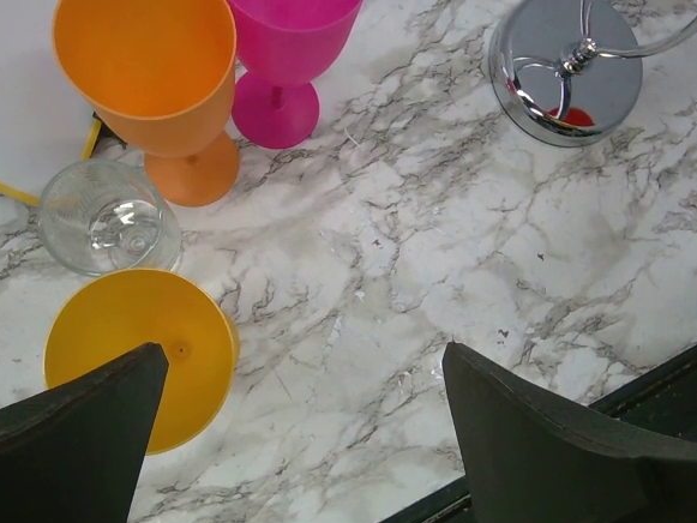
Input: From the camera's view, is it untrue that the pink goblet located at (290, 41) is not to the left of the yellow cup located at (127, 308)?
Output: No.
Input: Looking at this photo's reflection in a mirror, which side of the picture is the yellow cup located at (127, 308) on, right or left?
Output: Right.
